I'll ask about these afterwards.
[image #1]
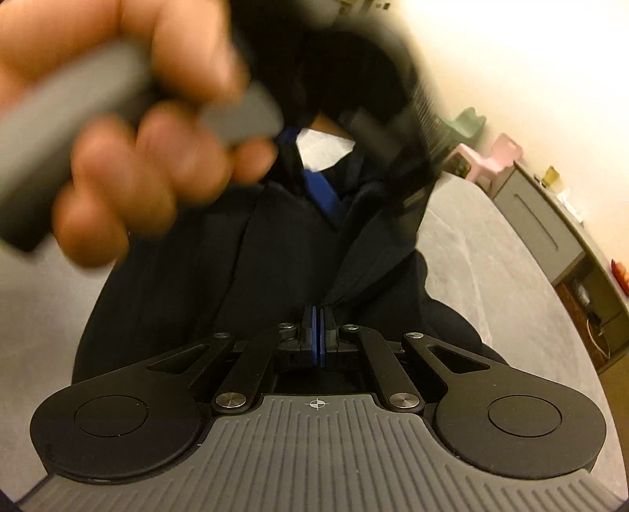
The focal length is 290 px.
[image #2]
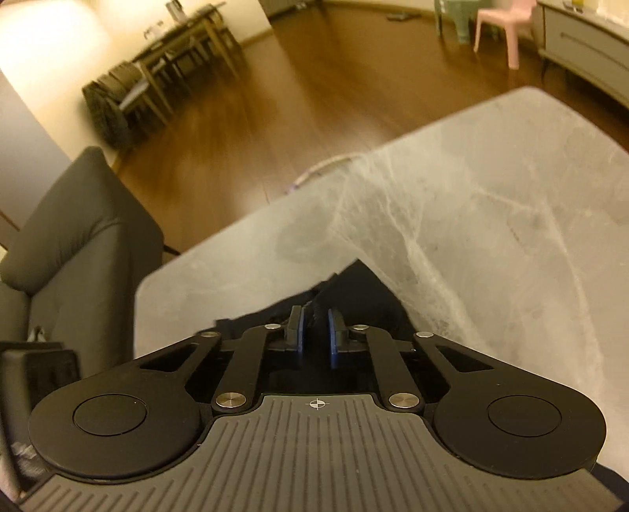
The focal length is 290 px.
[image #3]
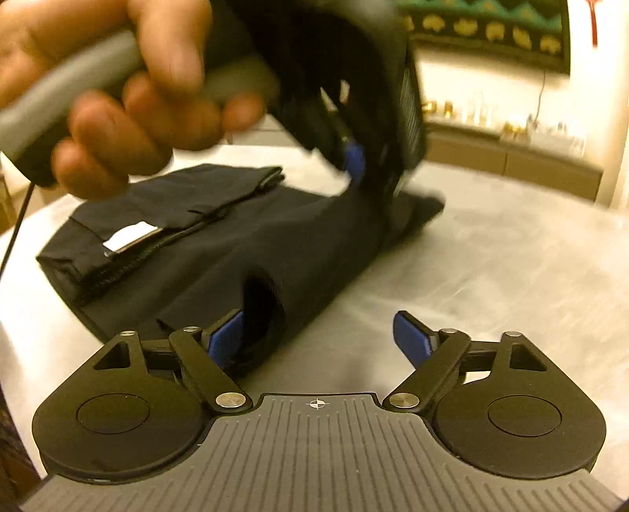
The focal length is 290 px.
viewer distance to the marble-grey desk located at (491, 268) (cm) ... 24.7
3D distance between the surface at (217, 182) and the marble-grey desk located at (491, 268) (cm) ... 35.5
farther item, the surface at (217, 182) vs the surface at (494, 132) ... surface at (494, 132)
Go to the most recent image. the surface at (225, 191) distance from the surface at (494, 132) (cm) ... 132.8
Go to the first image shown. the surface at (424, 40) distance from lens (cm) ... 247.0
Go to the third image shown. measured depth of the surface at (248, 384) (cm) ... 15.9
